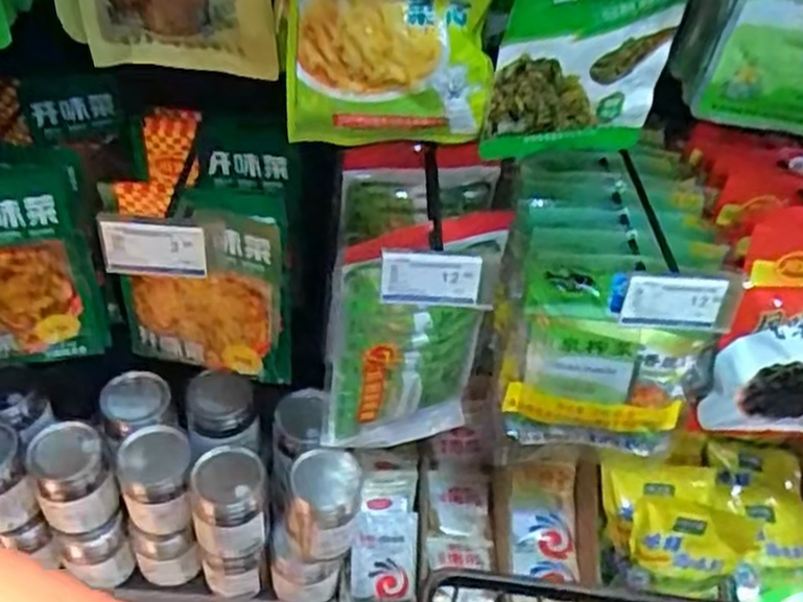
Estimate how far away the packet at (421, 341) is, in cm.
68.3
